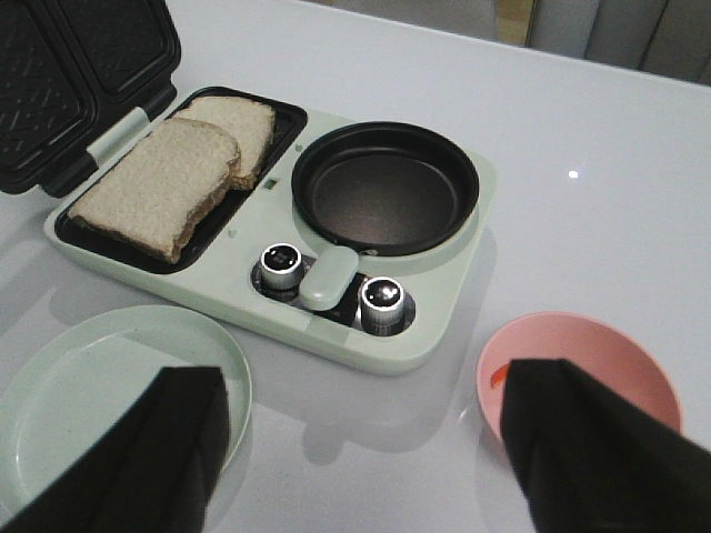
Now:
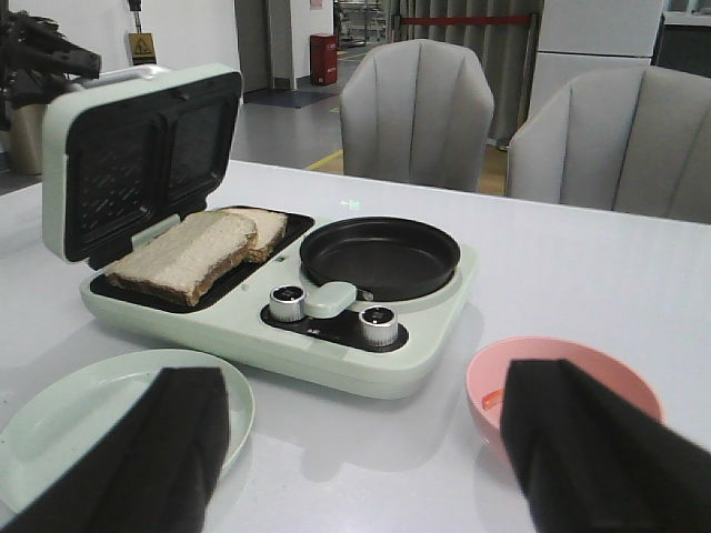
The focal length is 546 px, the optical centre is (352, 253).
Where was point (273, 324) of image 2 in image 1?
[267, 293]
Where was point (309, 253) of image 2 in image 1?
[301, 184]
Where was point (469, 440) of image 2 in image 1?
[472, 413]
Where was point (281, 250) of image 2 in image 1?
[270, 167]
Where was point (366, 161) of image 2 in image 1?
out of view
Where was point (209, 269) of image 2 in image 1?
[188, 215]
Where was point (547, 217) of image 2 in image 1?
[576, 84]
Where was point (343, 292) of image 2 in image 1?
[344, 272]
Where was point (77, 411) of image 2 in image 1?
[66, 380]
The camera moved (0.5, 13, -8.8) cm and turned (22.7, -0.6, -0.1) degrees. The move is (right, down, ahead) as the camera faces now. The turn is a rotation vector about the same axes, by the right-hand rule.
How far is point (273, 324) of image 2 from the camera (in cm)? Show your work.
Same point in image 1: (267, 293)
Lens distortion: small
Without the rotation = (267, 293) rotated by (-22.7, 0.6, 0.1) degrees = (263, 529)
Parallax in y = 529 - 324 = 205 px
Pixels from centre = 529 - 253 = 276 px
Depth = (focal length · move down - pixels from centre · move ahead) / parallax = (546 · 13 - 276 · (-8.8)) / 205 = (7098 - (-2428.8)) / 205 = 9526.8 / 205 = 46.5 cm
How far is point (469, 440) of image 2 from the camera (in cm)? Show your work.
Same point in image 1: (472, 413)
Lens distortion: small
Without the rotation = (472, 413) rotated by (-22.7, 0.6, 0.1) degrees = (507, 697)
Parallax in y = 697 - 440 = 257 px
Pixels from centre = 697 - 253 = 444 px
Depth = (focal length · move down - pixels from centre · move ahead) / parallax = (546 · 13 - 444 · (-8.8)) / 257 = (7098 - (-3907.2)) / 257 = 11005.2 / 257 = 42.8 cm
